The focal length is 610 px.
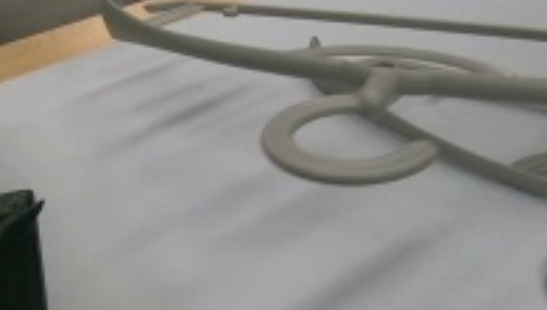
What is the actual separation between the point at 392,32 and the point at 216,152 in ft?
0.67

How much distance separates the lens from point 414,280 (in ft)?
0.98

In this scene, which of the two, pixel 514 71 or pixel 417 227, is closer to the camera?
pixel 417 227

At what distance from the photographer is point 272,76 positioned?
44.3 cm

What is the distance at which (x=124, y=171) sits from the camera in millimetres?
359

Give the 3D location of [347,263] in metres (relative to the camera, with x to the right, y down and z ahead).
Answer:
(0.037, 0.055, 0.306)

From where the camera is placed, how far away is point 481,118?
40.3 centimetres

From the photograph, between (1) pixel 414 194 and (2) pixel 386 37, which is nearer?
(1) pixel 414 194

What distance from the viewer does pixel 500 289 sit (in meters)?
0.29

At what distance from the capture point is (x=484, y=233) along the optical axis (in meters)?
0.32

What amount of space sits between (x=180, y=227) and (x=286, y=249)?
5.9 cm

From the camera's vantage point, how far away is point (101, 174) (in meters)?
0.36

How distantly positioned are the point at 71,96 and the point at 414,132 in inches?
9.19

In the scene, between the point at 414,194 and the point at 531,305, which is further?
the point at 414,194

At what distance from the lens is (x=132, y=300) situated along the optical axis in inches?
11.23

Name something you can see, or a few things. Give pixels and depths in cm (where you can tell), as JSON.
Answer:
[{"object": "pale grey plastic hanger", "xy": [380, 85]}, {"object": "white tabletop", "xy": [213, 308], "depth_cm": 28.3}]

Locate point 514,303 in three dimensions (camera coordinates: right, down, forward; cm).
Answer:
(11.4, 7.0, 28.7)

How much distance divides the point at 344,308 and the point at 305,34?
0.876 ft
